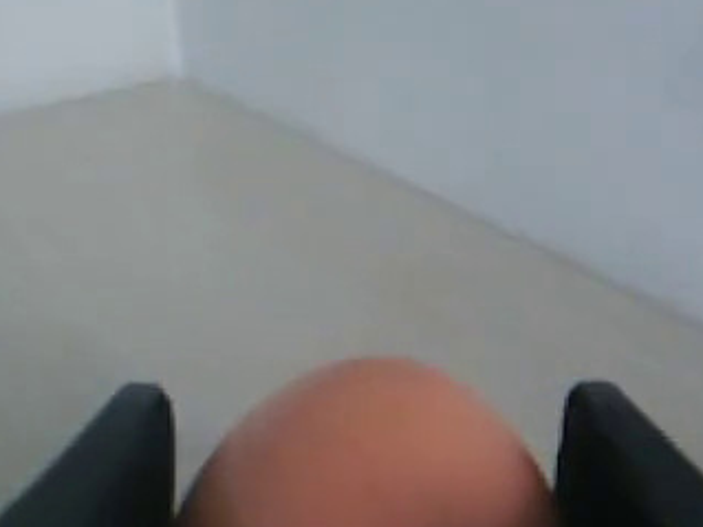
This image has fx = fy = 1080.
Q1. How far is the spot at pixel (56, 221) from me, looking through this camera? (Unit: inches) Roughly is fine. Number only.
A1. 25

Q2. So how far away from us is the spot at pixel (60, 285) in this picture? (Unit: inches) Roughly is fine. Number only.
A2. 22

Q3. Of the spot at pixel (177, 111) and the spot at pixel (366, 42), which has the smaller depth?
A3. spot at pixel (366, 42)

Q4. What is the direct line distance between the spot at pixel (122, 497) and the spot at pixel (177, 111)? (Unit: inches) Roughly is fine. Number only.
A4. 28

